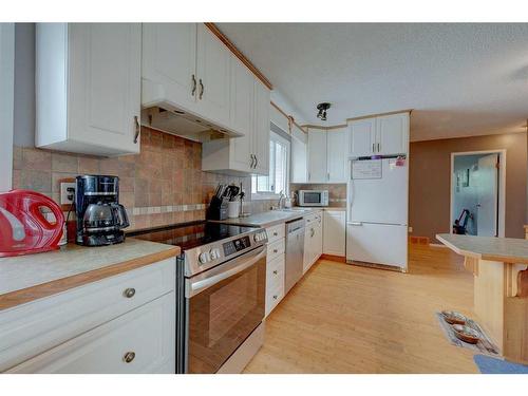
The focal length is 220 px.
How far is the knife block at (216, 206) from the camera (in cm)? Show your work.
Endpoints: (214, 195), (214, 220)
Actual size: about 22.0 cm
Size in pixels = 220 - 195 = 25 px
Distance from the camera = focal length * actual size / size in pixels = 220 * 22.0 / 25 = 193.6 cm
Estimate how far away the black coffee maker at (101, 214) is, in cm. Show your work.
Endpoints: (101, 174), (101, 245)
Actual size: about 33.6 cm
Size in pixels = 245 - 174 = 71 px
Distance from the camera = focal length * actual size / size in pixels = 220 * 33.6 / 71 = 104.1 cm
